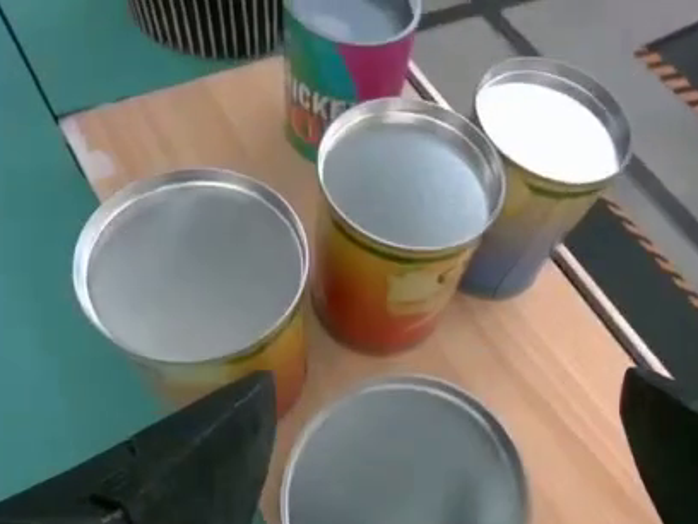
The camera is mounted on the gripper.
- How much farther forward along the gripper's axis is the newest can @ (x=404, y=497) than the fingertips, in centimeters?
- Approx. 2.4 centimeters.
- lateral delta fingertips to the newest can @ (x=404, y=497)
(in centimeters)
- 1.2 centimeters to the left, approximately.
